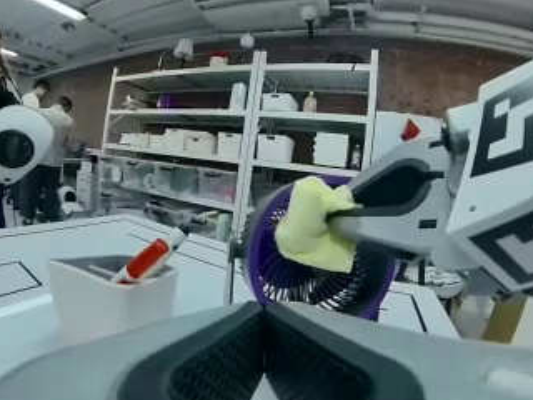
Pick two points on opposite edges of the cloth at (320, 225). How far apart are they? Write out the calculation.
True span ≈ 6.9 cm
Opposite edges: (309, 265), (331, 188)
Apparent span = √((331 - 309)² + (265 - 188)²) = 80 px
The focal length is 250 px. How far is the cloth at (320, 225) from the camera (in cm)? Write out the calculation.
Depth = focal length · true span / apparent span = 250 · 6.9 / 80 = 21.6 cm
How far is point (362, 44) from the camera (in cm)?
248.7
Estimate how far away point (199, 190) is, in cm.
241.9
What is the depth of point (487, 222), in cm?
8.4
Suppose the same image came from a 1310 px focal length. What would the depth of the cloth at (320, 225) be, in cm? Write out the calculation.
Depth = focal length · true span / apparent span = 1310 · 6.9 / 80 = 113.0 cm
